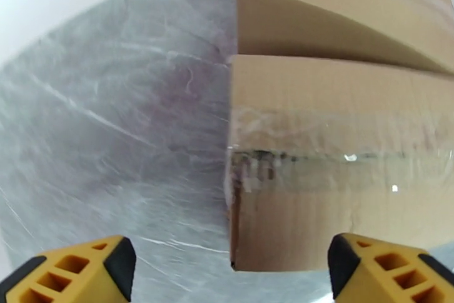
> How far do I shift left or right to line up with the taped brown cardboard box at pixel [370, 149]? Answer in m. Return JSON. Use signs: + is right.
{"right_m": 0.080}
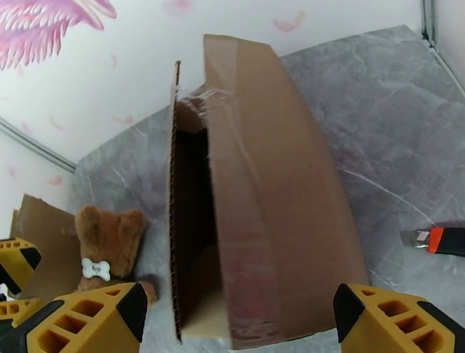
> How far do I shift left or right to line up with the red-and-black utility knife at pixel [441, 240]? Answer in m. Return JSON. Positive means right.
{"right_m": 0.228}
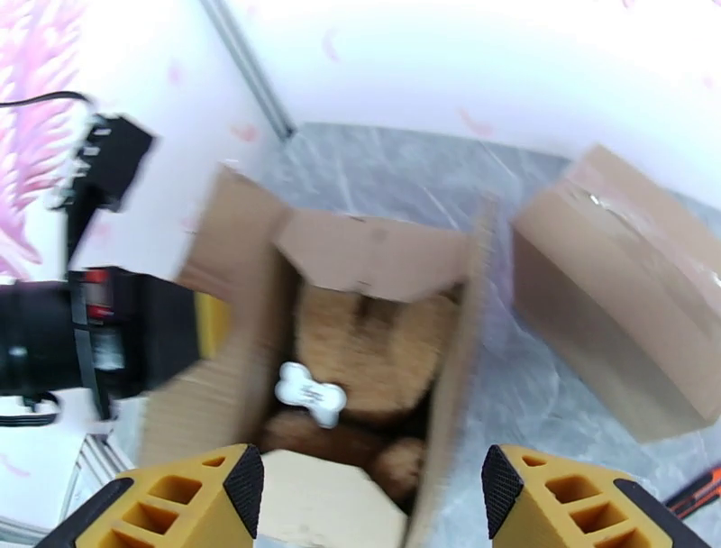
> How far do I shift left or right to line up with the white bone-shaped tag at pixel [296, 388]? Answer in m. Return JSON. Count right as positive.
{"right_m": -0.056}
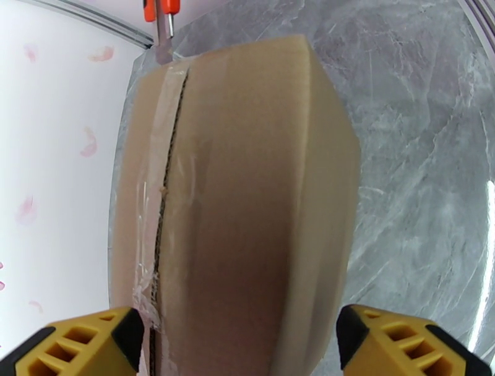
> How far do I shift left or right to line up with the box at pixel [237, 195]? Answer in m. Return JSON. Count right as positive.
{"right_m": -0.004}
